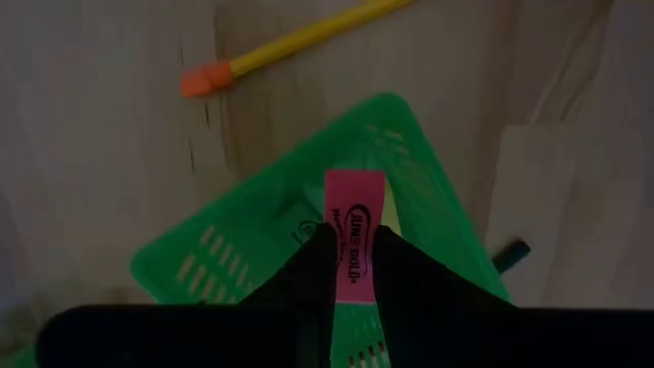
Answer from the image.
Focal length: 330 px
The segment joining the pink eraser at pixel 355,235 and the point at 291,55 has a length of 93 mm.
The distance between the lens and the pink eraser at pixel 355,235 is 103 mm.
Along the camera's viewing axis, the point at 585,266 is 215 mm out.
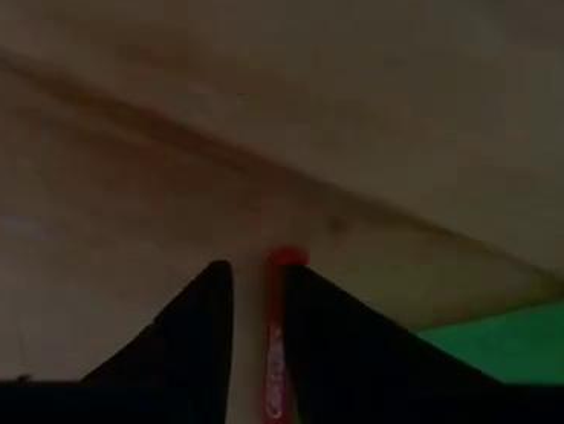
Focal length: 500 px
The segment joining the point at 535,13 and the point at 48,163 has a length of 115 mm.
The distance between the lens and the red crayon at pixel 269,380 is 142 mm.
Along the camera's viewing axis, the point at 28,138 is 97 mm out.
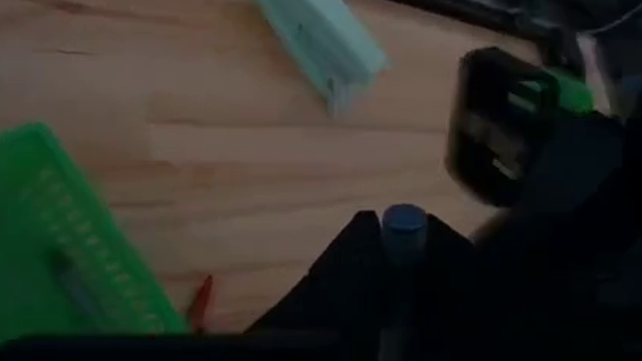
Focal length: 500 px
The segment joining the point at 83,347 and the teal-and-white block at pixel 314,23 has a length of 332 mm.
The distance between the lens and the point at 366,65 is 341 mm.
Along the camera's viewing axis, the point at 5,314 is 235 mm out.
